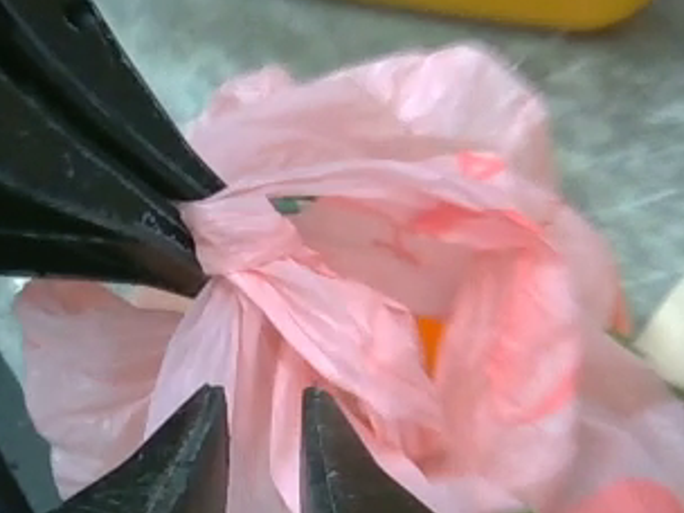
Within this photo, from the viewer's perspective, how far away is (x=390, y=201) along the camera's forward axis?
203 millimetres

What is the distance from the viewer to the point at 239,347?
0.176 meters

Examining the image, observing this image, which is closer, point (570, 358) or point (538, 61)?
point (570, 358)

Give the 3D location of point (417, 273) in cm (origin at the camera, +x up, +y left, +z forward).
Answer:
(-0.4, -1.8, 21.0)

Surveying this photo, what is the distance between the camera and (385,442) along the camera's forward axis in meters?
0.175

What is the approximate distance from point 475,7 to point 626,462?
25.4cm

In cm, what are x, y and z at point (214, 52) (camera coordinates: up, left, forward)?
(10.0, 6.3, 43.7)

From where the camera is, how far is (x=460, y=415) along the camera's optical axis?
19.7 centimetres

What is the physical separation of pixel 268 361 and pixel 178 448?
0.225ft

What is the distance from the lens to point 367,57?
42.8 cm

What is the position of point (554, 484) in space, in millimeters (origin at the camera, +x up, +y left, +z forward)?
(-51, -47, 197)

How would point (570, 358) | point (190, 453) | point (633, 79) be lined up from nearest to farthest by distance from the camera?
point (190, 453), point (570, 358), point (633, 79)

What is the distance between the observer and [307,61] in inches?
16.95

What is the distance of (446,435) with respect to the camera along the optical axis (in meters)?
0.191

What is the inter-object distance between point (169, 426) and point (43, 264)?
0.277 feet

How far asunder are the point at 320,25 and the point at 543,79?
0.358ft

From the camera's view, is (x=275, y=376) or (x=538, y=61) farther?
(x=538, y=61)

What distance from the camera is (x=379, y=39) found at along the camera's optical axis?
431 mm

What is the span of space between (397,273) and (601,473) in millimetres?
68

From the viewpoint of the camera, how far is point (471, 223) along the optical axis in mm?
204

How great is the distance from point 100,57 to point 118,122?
1.2cm

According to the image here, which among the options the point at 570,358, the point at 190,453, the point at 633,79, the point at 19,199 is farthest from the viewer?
the point at 633,79
